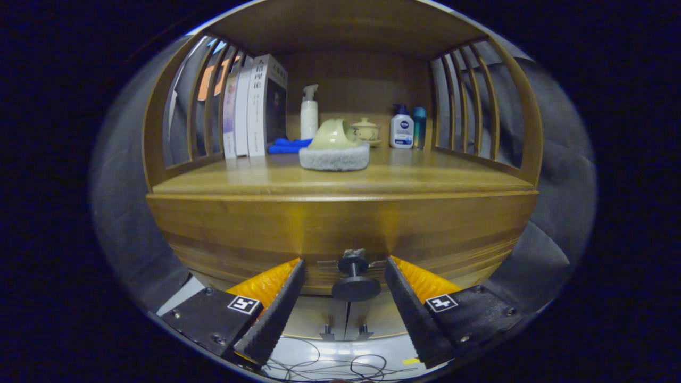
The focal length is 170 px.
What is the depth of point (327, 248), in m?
0.13
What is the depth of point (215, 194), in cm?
11.3
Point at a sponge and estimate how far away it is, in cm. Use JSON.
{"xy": [337, 160], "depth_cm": 14.5}
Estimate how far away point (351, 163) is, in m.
0.15
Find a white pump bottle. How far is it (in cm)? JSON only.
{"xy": [308, 107], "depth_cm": 34.9}
